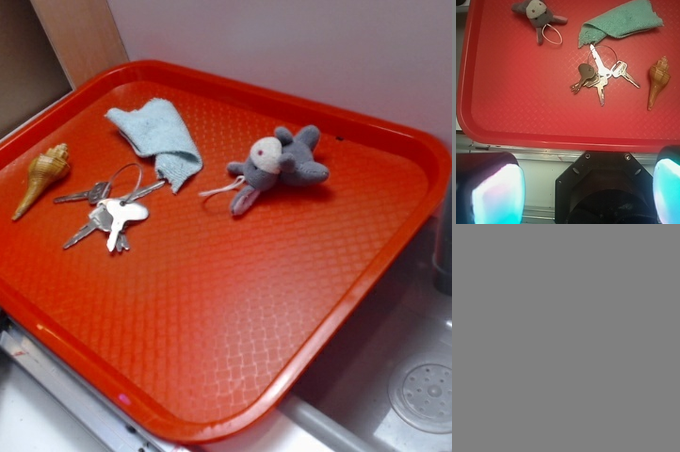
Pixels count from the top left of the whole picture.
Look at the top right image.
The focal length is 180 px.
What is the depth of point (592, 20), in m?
0.30
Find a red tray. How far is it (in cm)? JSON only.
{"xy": [517, 110], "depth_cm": 29.9}
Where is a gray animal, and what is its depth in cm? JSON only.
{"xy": [538, 12], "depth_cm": 26.9}
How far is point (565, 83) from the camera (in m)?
0.30
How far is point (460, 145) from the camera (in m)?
0.31
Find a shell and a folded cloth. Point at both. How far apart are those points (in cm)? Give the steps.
Shell: at (657, 82), depth ≈ 28.7 cm
Folded cloth: at (622, 21), depth ≈ 30.1 cm
Gap in the image plane ≈ 11.8 cm
Depth gap = 30.1 - 28.7 = 1.4 cm
Distance = √(gap in the image plane² + depth gap²) = √(11.8² + 1.4²) = 11.9 cm
